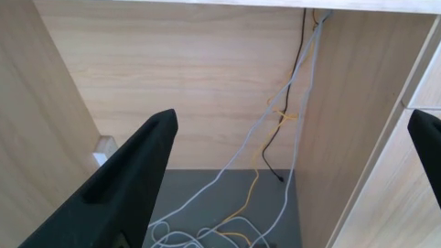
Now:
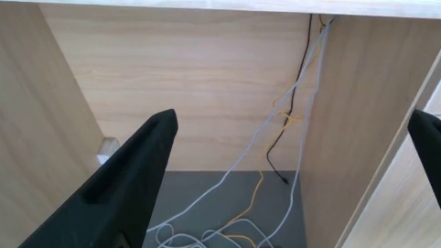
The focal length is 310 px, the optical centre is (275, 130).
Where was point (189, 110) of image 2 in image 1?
[186, 108]
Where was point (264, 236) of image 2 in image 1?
[259, 234]
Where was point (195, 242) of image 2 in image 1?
[190, 239]
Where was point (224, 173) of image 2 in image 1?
[219, 171]
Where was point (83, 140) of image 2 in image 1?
[79, 138]
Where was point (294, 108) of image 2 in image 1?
[288, 106]
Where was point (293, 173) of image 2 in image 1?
[287, 171]
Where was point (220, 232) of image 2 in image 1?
[215, 230]
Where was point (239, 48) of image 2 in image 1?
[234, 47]
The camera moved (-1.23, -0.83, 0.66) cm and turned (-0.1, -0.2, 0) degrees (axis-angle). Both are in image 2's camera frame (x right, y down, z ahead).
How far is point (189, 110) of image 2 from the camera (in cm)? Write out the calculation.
Same point in image 1: (186, 108)
Lens distortion: small
Without the rotation = (186, 108) rotated by (0.1, 0.2, 0) degrees = (187, 107)
Disparity in y = 107 - 110 = -3 px, too small to triangulate
Depth by eye: about 102.6 cm
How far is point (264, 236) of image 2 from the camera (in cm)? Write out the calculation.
Same point in image 1: (259, 234)
Lens distortion: small
Without the rotation = (259, 234) rotated by (0.1, 0.2, 0) degrees = (260, 233)
Disparity in x = 260 - 264 = -4 px, too small to triangulate
Depth by eye: about 110.6 cm
